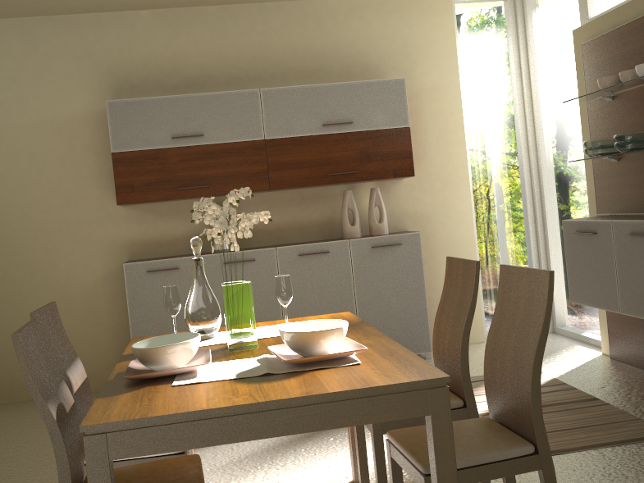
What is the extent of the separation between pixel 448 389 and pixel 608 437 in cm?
206

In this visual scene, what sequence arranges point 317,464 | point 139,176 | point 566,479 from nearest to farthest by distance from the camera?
1. point 566,479
2. point 317,464
3. point 139,176

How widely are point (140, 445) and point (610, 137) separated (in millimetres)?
3701

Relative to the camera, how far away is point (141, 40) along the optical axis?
225 inches

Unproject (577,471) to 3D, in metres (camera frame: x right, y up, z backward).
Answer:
(1.14, -1.03, -3.31)

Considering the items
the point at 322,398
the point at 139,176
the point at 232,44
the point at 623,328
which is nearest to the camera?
the point at 322,398

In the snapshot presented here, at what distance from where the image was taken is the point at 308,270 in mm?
5655

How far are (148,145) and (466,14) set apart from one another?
117 inches

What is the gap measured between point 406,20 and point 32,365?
15.6 feet

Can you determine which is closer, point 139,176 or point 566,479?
point 566,479

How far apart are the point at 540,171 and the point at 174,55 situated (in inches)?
128

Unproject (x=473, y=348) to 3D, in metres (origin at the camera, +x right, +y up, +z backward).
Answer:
(1.25, -0.89, -6.06)

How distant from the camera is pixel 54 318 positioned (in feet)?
9.39

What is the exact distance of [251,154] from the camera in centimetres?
555

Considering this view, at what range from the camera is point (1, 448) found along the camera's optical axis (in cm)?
450

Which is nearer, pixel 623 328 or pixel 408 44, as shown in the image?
pixel 623 328

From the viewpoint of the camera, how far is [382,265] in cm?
575

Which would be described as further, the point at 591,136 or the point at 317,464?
the point at 591,136

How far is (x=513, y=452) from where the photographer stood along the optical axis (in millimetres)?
2325

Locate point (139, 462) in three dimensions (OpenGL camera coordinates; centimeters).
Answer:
(-67, -81, -267)

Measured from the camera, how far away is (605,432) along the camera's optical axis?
377 centimetres

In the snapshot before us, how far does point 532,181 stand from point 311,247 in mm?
2125

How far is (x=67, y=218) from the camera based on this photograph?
18.6 ft
